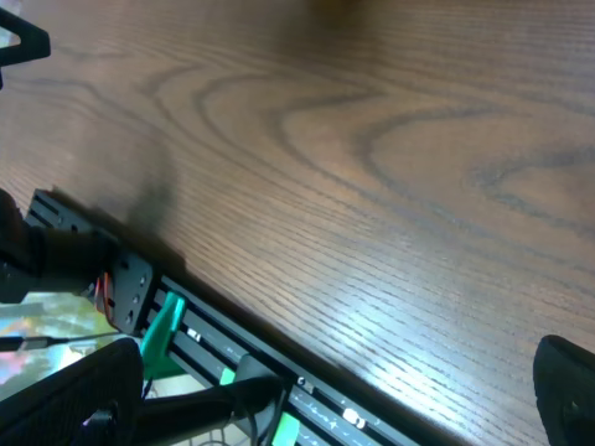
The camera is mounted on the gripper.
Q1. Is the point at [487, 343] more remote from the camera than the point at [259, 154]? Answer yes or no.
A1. no

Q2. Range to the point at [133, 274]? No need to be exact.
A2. 0.40 m

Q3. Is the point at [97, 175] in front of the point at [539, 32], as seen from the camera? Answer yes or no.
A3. no

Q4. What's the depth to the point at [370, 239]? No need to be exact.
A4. 0.29 m

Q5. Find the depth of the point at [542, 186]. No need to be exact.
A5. 0.23 m

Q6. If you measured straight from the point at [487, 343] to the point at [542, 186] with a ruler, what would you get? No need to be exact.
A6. 0.10 m

